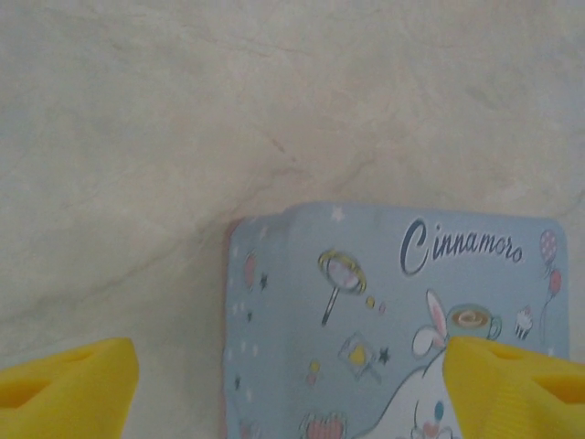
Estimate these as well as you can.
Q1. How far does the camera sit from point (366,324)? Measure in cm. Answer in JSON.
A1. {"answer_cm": 12.9}

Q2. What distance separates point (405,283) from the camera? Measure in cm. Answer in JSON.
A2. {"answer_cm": 13.9}

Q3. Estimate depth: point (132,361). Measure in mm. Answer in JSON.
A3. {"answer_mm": 92}

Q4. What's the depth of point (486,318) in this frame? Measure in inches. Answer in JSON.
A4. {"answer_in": 6.3}

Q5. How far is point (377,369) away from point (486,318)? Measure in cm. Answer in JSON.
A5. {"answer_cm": 6.5}

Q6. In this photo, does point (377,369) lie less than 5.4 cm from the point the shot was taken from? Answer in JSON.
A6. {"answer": false}

